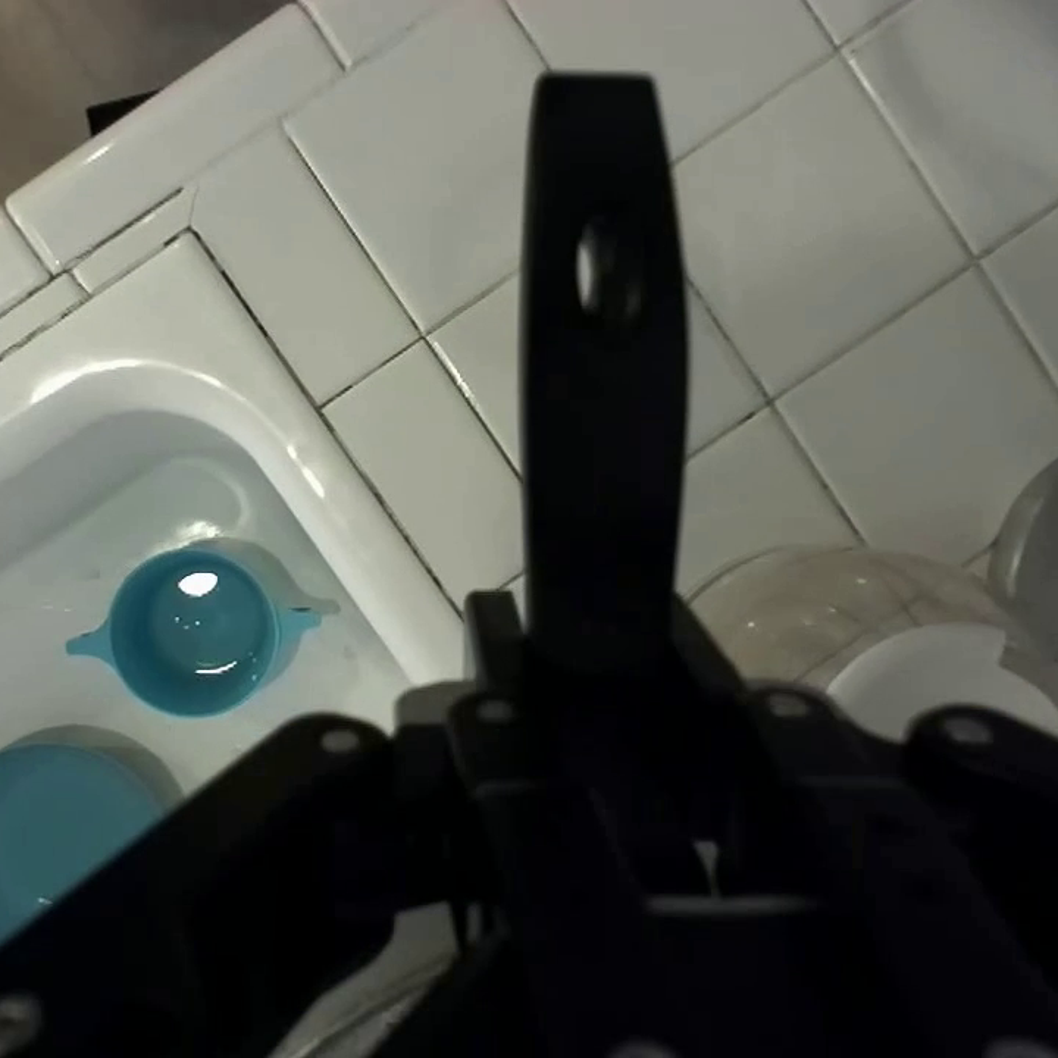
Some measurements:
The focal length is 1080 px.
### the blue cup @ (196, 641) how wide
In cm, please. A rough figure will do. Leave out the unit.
10

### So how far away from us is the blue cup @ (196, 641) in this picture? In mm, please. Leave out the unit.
644

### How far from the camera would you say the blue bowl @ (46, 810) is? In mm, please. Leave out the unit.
664

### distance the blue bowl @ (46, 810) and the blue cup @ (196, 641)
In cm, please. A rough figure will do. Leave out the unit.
14

